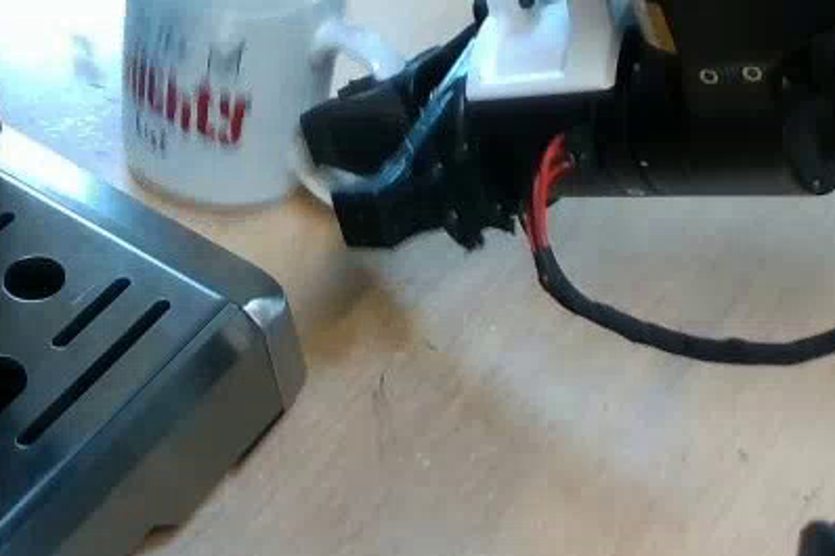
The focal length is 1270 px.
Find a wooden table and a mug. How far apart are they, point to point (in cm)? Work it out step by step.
Wooden table: at (577, 508), depth ≈ 43.0 cm
Mug: at (231, 47), depth ≈ 42.8 cm
Difference in the image plane ≈ 19.4 cm
Depth difference = 43.0 - 42.8 = 0.2 cm
Total distance = √(difference in the image plane² + depth difference²) = √(19.4² + 0.2²) = 19.4 cm
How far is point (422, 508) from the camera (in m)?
0.423
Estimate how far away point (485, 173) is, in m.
0.395
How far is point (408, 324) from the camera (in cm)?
47.5
